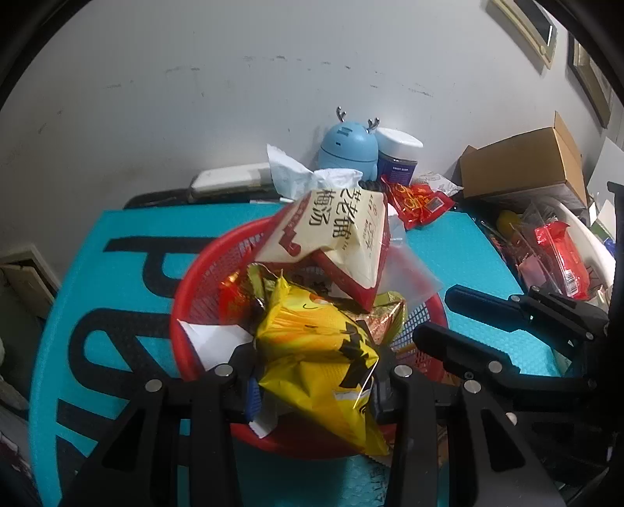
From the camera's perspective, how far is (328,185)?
11.22 inches

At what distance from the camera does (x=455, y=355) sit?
0.299 feet

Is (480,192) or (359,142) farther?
(480,192)

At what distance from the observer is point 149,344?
0.158m

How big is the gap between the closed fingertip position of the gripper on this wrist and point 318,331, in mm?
43

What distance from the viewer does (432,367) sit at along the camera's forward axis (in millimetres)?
121

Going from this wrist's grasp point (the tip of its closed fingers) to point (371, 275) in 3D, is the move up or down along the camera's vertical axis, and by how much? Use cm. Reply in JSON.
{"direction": "up", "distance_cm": 2.8}

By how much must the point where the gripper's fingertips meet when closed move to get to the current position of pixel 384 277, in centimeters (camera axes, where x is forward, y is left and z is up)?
(2.0, -4.8, 2.6)

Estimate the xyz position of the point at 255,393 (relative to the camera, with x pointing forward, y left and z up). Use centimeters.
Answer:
(7.7, 2.0, -4.8)

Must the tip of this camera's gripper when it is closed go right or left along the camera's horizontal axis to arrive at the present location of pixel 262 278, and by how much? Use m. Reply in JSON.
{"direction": "left", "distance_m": 0.029}

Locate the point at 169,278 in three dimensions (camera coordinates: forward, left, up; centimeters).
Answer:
(20.4, 13.8, -1.4)

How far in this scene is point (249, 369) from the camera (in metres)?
0.082

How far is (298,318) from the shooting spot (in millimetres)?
95

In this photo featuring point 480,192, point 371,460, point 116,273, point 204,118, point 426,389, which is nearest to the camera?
point 426,389

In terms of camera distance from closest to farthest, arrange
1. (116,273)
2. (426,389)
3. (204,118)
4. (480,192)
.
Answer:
(426,389) → (116,273) → (204,118) → (480,192)

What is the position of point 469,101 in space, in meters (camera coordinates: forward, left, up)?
(0.290, -0.292, 0.298)

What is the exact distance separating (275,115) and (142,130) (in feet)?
0.683

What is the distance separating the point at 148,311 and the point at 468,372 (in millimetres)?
236

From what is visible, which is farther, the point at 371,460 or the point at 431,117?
the point at 431,117

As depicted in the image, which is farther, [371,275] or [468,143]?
[468,143]

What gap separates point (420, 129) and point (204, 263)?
1.286 ft

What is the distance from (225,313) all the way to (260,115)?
0.935ft

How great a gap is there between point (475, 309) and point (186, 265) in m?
0.247

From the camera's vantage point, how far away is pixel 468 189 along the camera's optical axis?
37.3 cm

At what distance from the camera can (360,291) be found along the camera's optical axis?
0.132 metres

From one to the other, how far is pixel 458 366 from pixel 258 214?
0.852 ft

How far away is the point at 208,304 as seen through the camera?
0.148 meters
